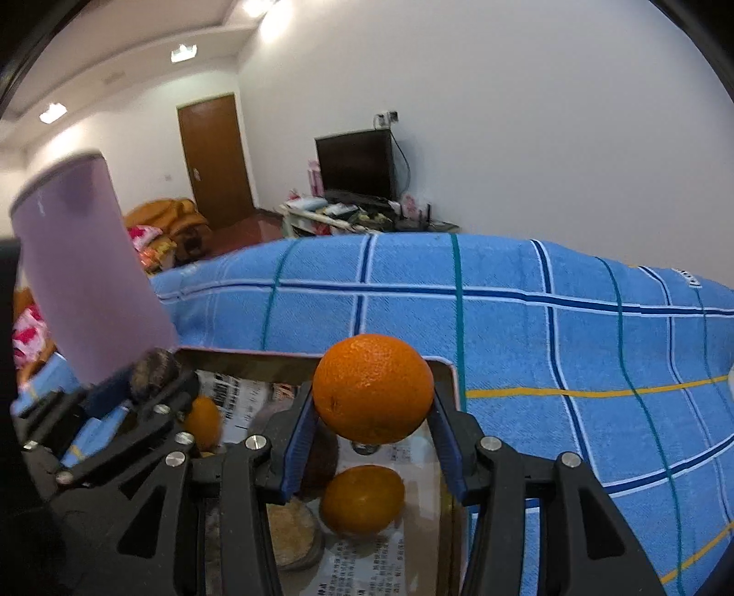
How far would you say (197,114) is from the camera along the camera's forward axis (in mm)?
2610

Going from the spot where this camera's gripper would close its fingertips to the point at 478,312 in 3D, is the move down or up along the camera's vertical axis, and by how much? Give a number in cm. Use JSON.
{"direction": "up", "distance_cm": 3.9}

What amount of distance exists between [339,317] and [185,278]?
22.6 centimetres

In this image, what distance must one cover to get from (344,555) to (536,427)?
0.444 feet

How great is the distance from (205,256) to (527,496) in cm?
334.1

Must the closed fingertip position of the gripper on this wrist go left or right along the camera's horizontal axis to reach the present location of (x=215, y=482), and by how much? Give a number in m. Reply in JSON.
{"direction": "left", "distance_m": 0.044}

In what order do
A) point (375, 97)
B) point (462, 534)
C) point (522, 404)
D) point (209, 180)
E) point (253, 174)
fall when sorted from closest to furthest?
point (462, 534), point (522, 404), point (375, 97), point (209, 180), point (253, 174)

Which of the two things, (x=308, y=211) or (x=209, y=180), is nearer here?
(x=308, y=211)

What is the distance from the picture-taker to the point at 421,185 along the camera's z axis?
1479 mm

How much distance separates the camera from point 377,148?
141.2 cm

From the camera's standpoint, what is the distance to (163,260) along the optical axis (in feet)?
5.377

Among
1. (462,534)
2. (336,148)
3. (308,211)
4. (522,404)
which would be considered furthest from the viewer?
(308,211)

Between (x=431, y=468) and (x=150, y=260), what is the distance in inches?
89.88

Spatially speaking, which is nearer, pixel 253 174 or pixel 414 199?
pixel 414 199

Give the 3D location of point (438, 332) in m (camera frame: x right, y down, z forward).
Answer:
(0.050, 0.012, 0.206)

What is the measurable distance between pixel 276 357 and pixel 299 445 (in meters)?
0.094

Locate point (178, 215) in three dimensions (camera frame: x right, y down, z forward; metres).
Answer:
(-2.319, -1.213, 2.661)

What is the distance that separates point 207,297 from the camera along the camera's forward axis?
26.0cm

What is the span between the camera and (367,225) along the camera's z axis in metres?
1.472

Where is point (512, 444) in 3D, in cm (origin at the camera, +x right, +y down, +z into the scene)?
(8.5, 7.8, 14.2)

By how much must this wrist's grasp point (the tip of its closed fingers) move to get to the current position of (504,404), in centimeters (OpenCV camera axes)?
(8.7, 2.2, 3.7)

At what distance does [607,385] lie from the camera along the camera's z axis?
0.520 ft

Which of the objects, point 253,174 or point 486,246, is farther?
point 253,174

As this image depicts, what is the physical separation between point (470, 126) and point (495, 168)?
242mm

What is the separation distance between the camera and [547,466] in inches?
2.55

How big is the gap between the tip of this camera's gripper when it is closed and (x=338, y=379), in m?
0.037

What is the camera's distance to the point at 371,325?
215 millimetres
